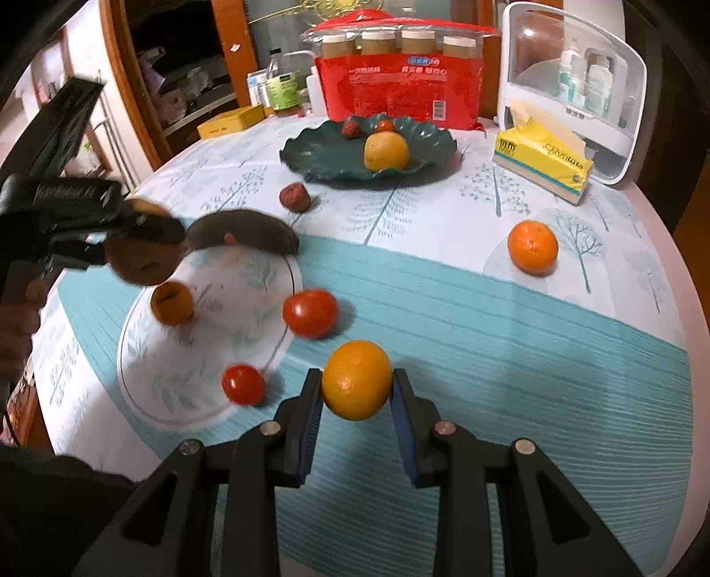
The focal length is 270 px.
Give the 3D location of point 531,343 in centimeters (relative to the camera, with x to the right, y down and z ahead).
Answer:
(12.1, 2.6, 15.7)

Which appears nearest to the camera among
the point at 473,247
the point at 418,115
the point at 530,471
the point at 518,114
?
the point at 530,471

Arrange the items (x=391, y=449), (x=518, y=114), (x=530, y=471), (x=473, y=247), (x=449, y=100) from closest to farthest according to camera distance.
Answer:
(x=530, y=471) → (x=391, y=449) → (x=473, y=247) → (x=518, y=114) → (x=449, y=100)

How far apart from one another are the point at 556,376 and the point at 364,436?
0.132 m

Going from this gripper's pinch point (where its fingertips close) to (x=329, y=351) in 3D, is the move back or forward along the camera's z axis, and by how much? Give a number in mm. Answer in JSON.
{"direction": "forward", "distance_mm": 44}

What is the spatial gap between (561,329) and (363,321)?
15.0 cm

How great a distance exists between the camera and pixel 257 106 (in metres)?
0.536

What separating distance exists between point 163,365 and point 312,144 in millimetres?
358

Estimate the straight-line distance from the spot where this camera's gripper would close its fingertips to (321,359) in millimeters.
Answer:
47

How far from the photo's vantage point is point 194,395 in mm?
162

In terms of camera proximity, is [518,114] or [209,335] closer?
[209,335]

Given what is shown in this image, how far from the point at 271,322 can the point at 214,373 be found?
57mm

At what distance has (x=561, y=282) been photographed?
0.597 feet

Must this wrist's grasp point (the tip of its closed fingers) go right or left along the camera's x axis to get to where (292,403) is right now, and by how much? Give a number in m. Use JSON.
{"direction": "left", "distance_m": 0.023}

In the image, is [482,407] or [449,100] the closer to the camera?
[482,407]

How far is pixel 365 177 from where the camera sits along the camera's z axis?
0.257 m

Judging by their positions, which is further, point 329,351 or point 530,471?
point 329,351

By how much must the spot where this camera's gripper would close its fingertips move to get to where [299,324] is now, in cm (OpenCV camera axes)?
(-3.5, -2.5, 3.4)

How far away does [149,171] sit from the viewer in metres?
1.018

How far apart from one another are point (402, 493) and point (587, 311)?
0.196 metres

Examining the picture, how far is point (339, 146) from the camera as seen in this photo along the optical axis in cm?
35.5

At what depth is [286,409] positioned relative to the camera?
0.085 metres

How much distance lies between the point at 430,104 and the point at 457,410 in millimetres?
465

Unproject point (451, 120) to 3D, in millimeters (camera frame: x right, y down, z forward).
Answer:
(170, -328, 376)

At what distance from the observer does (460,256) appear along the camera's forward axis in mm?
209

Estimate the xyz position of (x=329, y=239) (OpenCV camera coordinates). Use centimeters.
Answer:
(-2.4, -5.9, 23.6)

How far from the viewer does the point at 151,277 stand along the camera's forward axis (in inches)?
5.86
